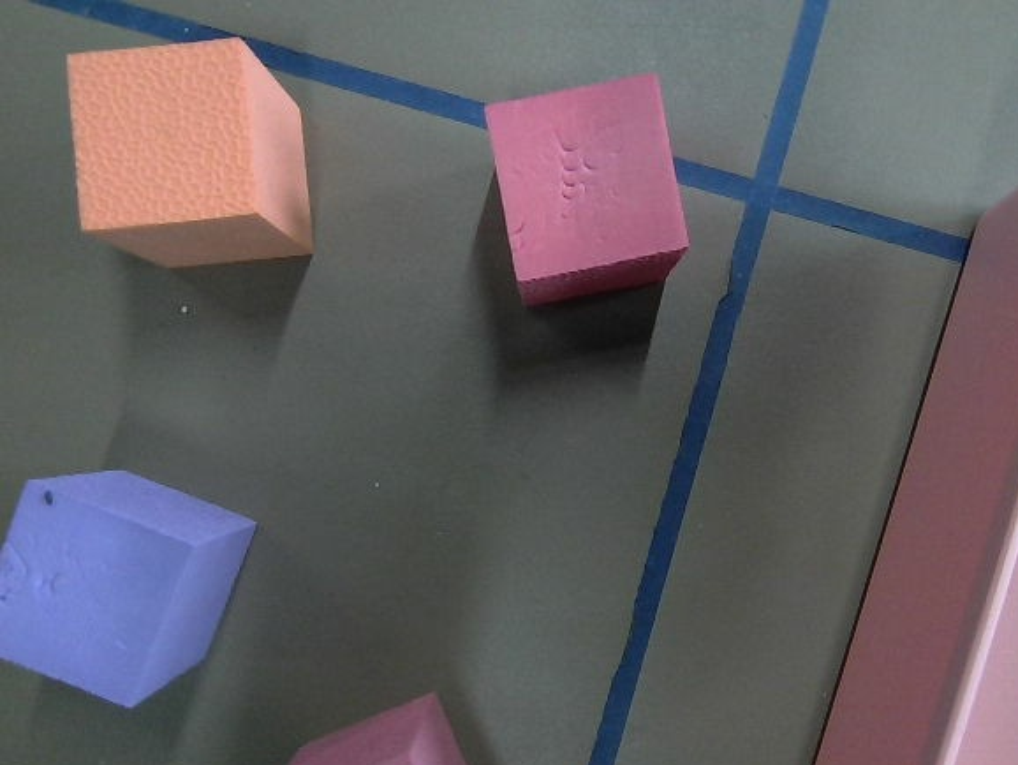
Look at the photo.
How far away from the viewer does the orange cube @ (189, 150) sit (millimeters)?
Maybe 273 millimeters.
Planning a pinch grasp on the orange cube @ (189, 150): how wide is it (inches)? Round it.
That'd be about 3 inches.
